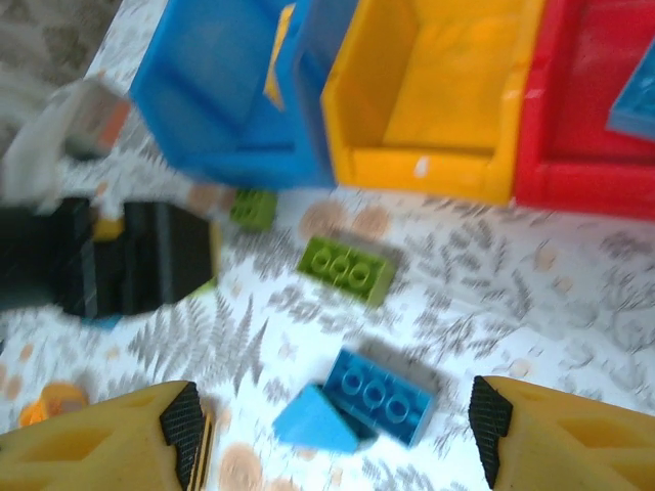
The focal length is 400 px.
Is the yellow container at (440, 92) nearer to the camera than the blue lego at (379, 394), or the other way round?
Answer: The blue lego.
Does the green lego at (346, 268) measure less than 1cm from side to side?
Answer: No.
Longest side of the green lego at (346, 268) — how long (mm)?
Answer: Approximately 66mm.
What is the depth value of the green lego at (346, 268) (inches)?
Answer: Approximately 10.8in.
